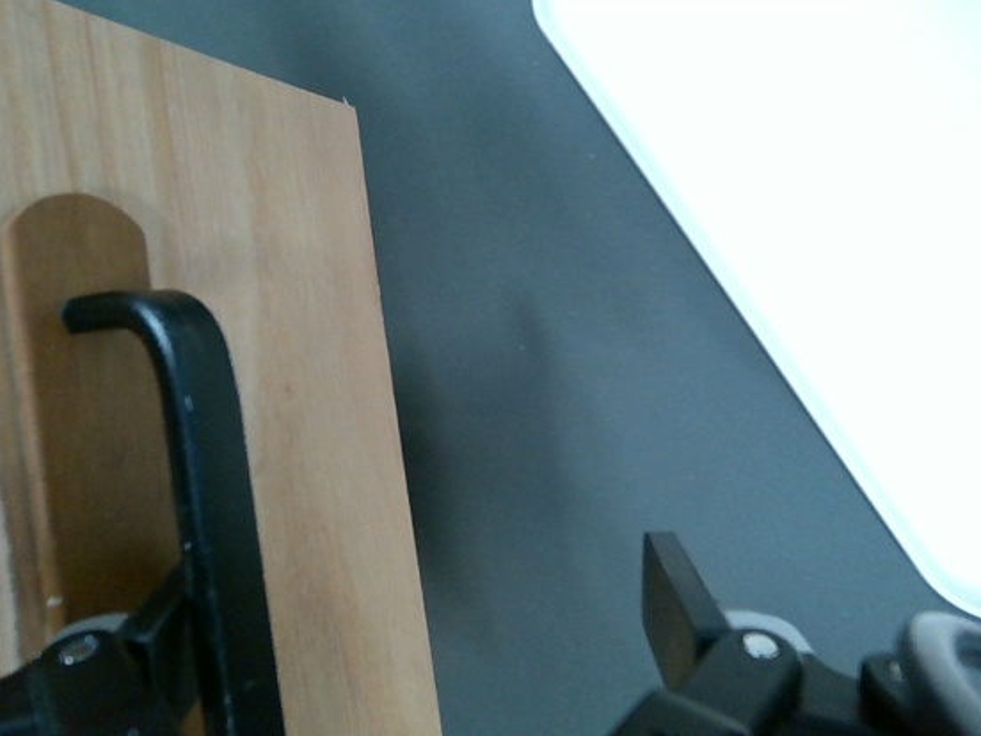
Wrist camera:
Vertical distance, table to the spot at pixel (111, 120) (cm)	24.5
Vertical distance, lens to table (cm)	35.2
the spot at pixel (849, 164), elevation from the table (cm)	0.0
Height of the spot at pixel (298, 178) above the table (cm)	18.6
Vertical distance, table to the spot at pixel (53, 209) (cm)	26.7
